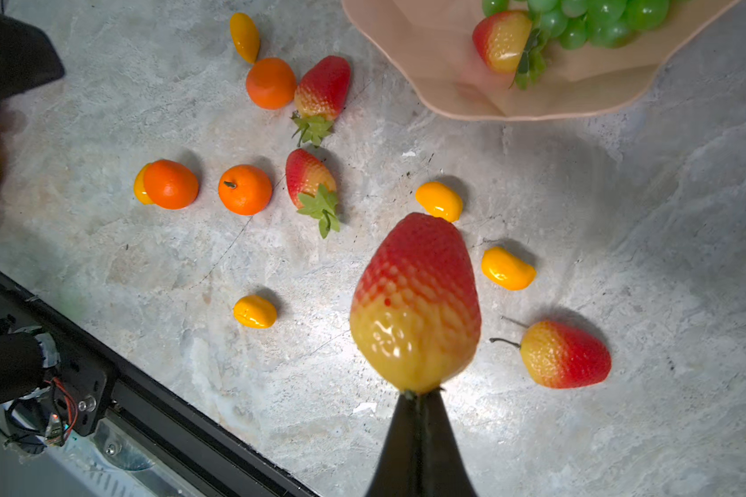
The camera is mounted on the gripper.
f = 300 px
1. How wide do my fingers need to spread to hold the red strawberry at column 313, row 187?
3.7 centimetres.
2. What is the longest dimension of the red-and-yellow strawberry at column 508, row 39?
5.5 centimetres.
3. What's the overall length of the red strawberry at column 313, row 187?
7.3 centimetres.
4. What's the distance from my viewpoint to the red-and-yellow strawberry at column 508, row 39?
20.5 centimetres.
